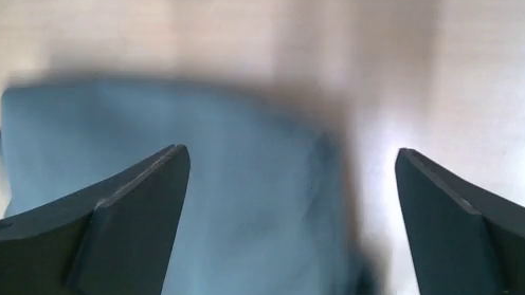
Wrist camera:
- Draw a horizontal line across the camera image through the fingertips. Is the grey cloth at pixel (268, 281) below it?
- Yes.
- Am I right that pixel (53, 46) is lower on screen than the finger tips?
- No.
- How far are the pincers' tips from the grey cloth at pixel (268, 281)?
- It measures 11.8 cm.
